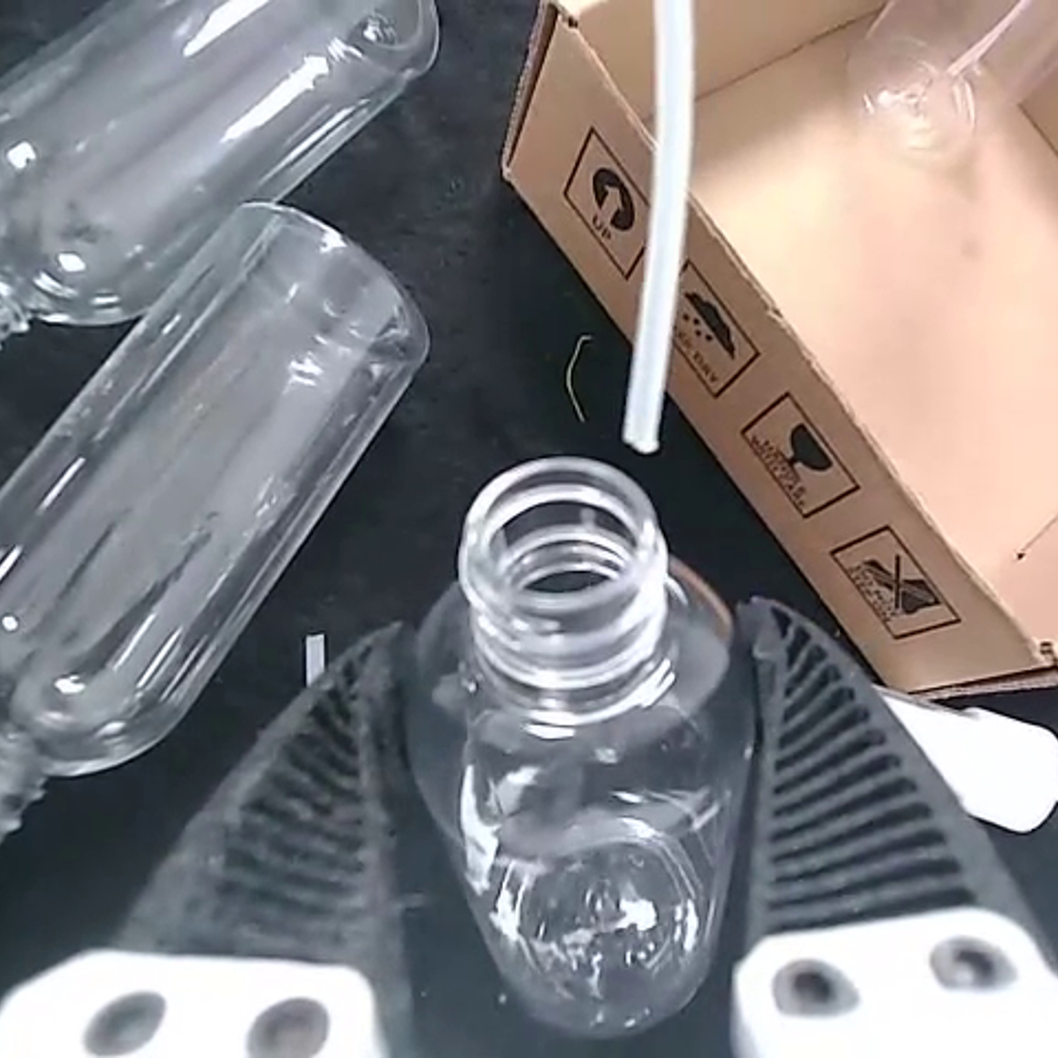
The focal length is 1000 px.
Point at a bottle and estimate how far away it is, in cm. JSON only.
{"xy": [583, 706], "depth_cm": 10.9}
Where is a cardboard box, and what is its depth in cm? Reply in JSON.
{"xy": [992, 384], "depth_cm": 25.5}
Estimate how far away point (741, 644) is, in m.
0.12
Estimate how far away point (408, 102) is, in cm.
22.9
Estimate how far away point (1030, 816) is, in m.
0.21
